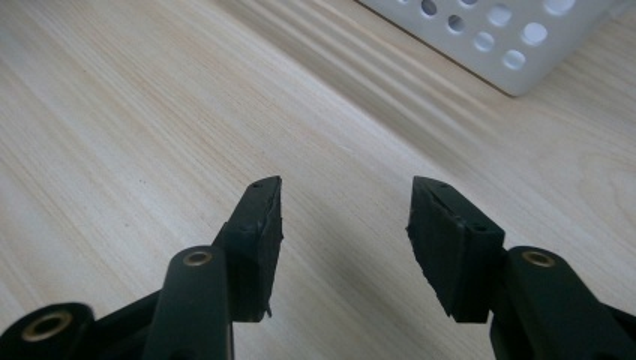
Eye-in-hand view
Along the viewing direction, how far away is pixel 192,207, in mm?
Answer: 151 millimeters
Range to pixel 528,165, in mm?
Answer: 148 millimeters
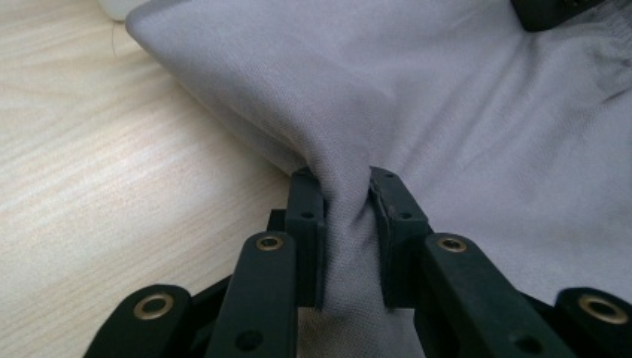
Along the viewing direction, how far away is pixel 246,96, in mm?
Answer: 88 millimeters
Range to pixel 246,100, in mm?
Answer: 89 millimeters
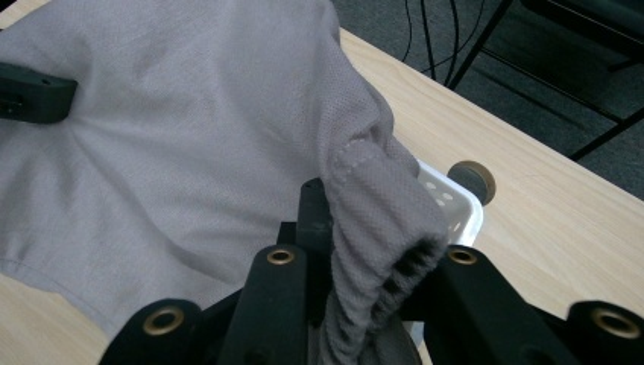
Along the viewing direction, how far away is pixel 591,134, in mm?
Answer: 1128 millimeters
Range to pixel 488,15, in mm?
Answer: 1222 millimeters
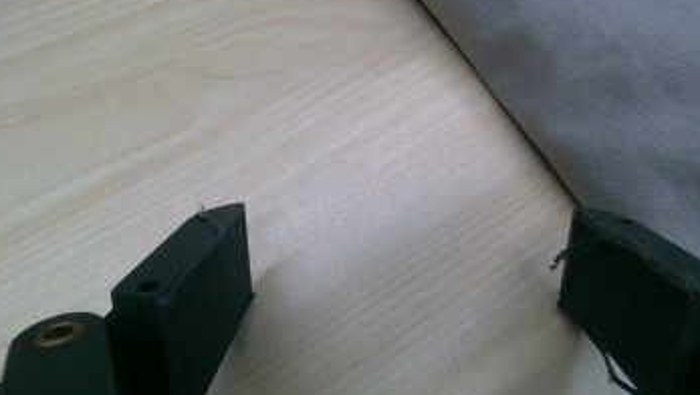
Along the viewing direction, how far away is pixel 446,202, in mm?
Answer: 118 millimeters
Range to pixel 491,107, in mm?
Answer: 134 millimeters
